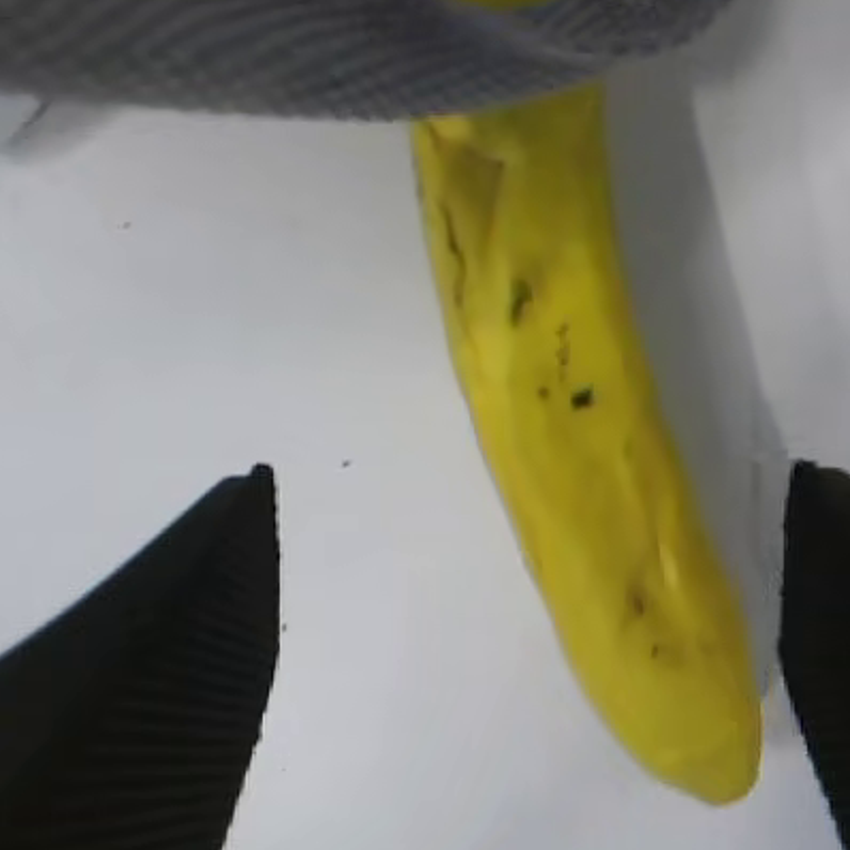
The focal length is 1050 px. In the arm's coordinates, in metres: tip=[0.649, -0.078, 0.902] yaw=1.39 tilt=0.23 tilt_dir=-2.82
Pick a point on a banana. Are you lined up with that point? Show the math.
Banana: at (549, 340)
Spot straight below the gripper: (553, 410)
Error right in the picture ≈ -0.001 m
Error up in the picture ≈ 0.011 m
Picture right, in the arm's axes = (cos(yaw), sin(yaw)) = (cos(1.39), sin(1.39)) = (0.180, 0.984)
Picture up, in the arm's axes = (-sin(yaw), cos(yaw)) = (-0.984, 0.180)
Move = error right · picture right + error up · picture up = -0.001 · (0.180, 0.984) + 0.011 · (-0.984, 0.180) = (-0.011, 0.001) m
Goal = tip + move = (0.649, -0.078) + (-0.011, 0.001) = (0.638, -0.077) m
Length of the move = √((-0.011)² + 0.001²) = 0.011 m
Lined up (within 0.02 m)? 0.011 < 0.02, so yes
